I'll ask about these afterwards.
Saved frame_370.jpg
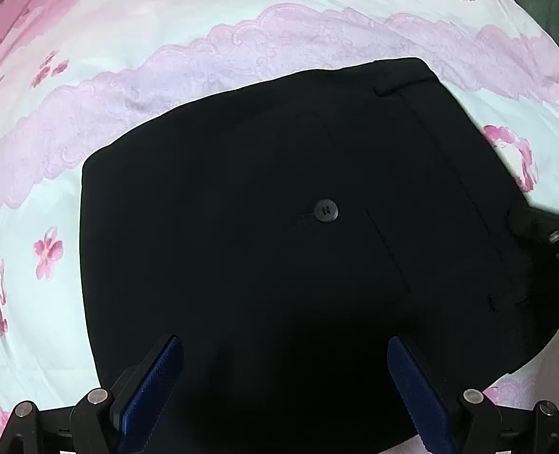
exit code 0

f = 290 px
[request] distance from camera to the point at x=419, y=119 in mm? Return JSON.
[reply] {"value_mm": 264}
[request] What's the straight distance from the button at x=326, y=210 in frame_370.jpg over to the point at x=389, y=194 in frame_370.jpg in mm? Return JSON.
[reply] {"value_mm": 60}
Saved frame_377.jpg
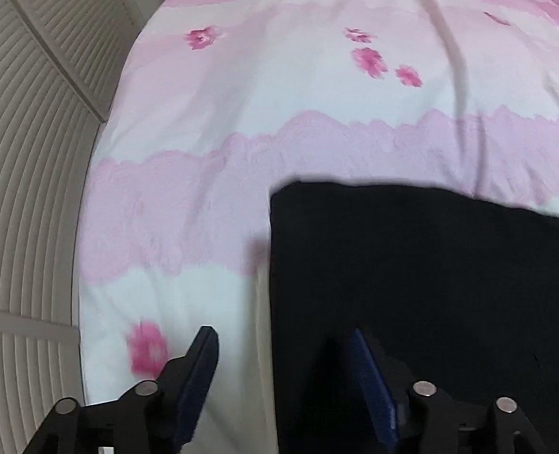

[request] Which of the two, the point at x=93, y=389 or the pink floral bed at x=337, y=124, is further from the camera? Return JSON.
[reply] {"value": "pink floral bed at x=337, y=124"}
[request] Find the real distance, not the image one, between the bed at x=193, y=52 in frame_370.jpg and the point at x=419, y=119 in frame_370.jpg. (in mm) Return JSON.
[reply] {"value_mm": 261}
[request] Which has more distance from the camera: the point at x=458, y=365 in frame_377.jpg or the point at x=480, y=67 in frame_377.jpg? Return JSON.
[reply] {"value": "point at x=480, y=67 in frame_377.jpg"}
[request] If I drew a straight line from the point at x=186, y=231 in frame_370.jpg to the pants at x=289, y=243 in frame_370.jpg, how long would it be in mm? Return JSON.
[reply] {"value_mm": 96}
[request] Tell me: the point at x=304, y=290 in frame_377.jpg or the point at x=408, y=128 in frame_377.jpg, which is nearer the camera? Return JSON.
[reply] {"value": "point at x=304, y=290 in frame_377.jpg"}
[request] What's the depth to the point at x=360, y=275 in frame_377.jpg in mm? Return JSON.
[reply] {"value_mm": 160}
